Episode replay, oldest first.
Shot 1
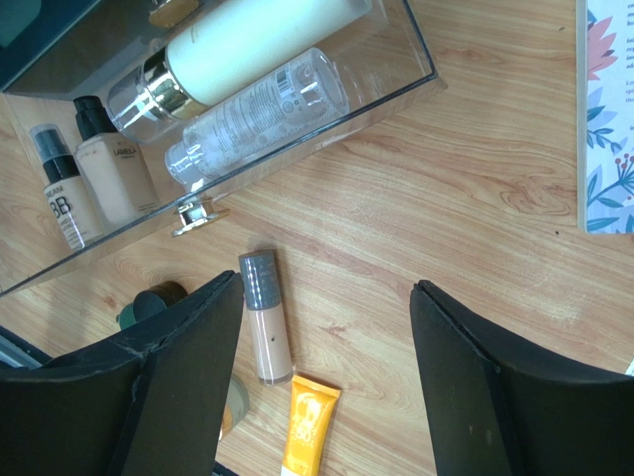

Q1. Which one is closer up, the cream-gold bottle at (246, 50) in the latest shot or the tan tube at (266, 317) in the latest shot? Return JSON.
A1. {"estimate": "cream-gold bottle"}

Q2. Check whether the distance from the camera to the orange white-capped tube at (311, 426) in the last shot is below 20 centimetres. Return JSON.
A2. {"estimate": false}

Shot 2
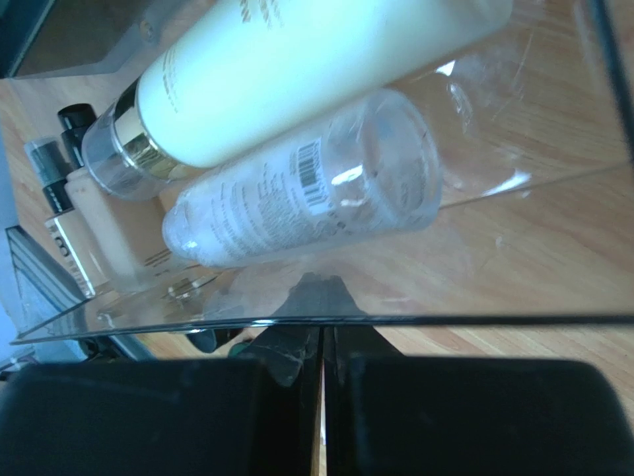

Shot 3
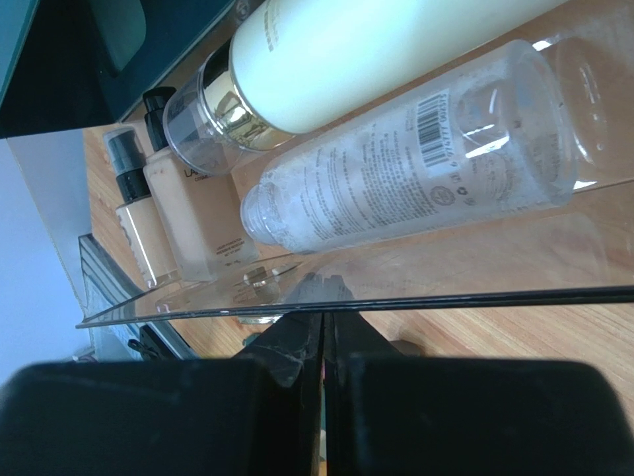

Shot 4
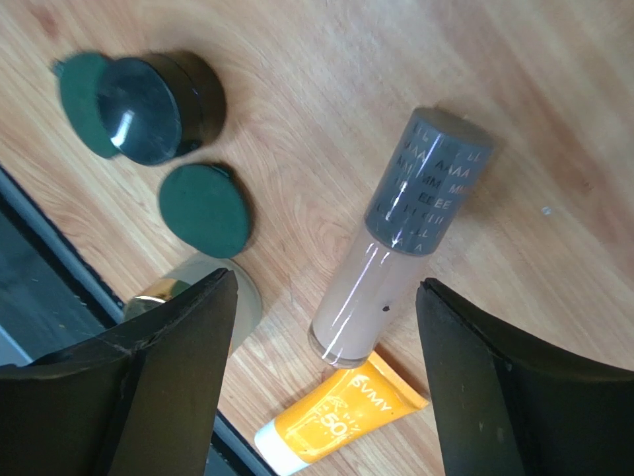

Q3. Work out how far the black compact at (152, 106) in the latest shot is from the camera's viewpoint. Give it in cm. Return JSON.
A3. {"estimate_cm": 17}

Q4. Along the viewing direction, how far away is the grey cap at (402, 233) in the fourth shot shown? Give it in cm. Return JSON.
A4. {"estimate_cm": 15}

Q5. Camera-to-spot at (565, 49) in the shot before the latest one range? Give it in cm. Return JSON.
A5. {"estimate_cm": 18}

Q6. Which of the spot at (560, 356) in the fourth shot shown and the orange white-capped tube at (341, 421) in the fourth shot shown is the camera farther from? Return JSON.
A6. {"estimate": "orange white-capped tube at (341, 421) in the fourth shot shown"}

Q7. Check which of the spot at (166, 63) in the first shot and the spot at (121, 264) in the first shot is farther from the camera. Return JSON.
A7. {"estimate": "spot at (121, 264) in the first shot"}

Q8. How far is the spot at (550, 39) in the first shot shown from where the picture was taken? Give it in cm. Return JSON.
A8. {"estimate_cm": 27}

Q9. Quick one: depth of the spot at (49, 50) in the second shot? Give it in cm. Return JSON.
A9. {"estimate_cm": 28}

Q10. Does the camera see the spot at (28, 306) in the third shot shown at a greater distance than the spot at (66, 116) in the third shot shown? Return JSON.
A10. {"estimate": true}

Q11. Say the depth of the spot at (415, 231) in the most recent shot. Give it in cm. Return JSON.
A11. {"estimate_cm": 15}

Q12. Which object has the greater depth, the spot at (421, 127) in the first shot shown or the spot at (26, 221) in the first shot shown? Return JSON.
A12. {"estimate": "spot at (26, 221) in the first shot shown"}

